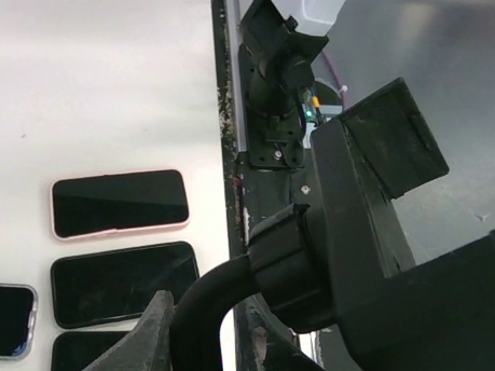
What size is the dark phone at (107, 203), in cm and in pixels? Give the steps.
True span ≈ 14.6 cm
Endpoints: (51, 210), (184, 194)
Span in the image = sqrt((184 - 51)^2 + (210 - 194)^2) = 134 px
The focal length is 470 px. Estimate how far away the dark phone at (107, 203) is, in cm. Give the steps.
Distance = focal length * true span / span in the image = 470 * 14.6 / 134 = 51.2 cm
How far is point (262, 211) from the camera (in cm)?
54.4
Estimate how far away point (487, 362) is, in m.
0.09
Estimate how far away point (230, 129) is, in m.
0.59
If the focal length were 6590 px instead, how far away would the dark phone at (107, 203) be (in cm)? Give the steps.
Distance = focal length * true span / span in the image = 6590 * 14.6 / 134 = 718.0 cm
